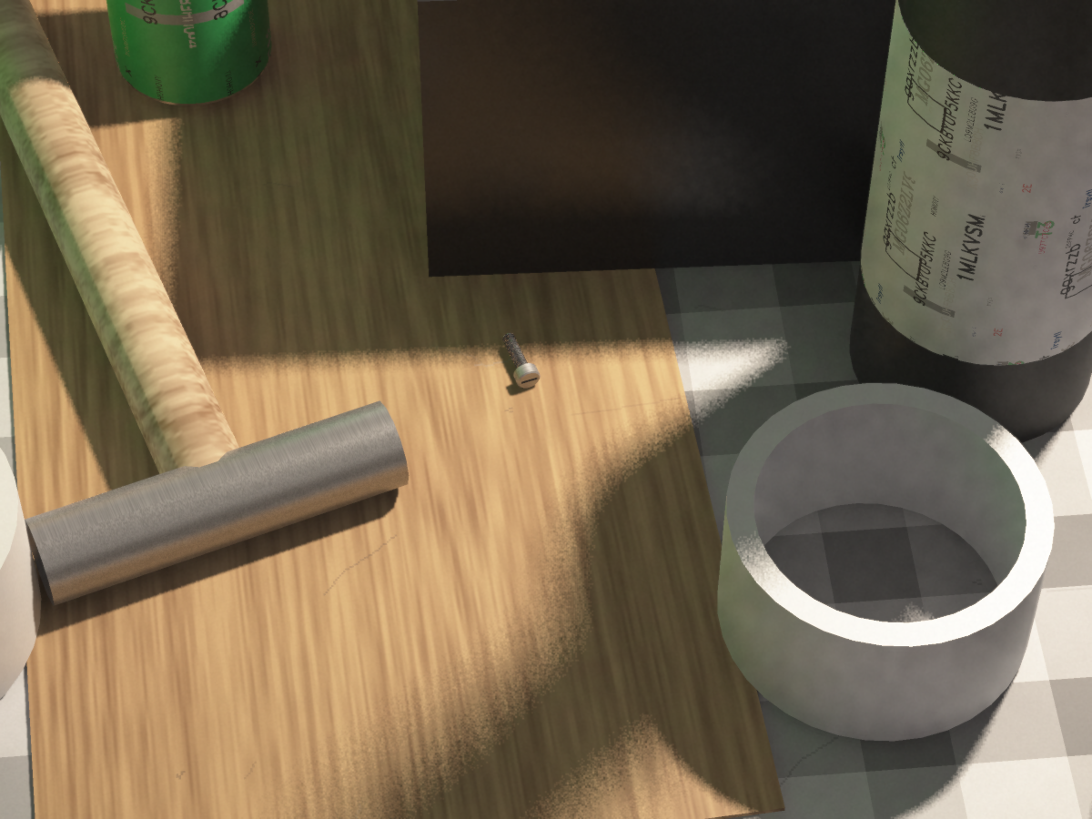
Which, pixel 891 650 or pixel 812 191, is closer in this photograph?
pixel 891 650

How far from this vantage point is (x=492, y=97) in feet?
2.780

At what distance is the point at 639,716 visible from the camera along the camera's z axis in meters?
0.807

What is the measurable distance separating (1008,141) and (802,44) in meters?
0.094

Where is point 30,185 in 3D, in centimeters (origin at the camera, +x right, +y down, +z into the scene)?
(-16.9, -7.4, 93.3)

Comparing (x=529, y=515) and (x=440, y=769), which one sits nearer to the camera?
(x=440, y=769)

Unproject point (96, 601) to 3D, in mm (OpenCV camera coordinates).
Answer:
(-132, 56, 830)

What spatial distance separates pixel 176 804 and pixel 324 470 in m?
0.108

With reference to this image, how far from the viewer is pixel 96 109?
3.132ft

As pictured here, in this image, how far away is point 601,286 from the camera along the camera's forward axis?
2.976ft

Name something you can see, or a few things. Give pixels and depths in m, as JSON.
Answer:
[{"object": "bolt", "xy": [523, 369], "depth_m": 0.876}]

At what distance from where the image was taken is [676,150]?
869 mm

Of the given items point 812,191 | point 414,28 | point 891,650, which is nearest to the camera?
point 891,650

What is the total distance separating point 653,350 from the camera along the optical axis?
2.922 ft

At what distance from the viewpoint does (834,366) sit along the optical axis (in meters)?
0.889

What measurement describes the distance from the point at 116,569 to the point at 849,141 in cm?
25.7

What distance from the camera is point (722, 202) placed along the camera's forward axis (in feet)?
2.917

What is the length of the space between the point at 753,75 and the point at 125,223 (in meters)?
0.204
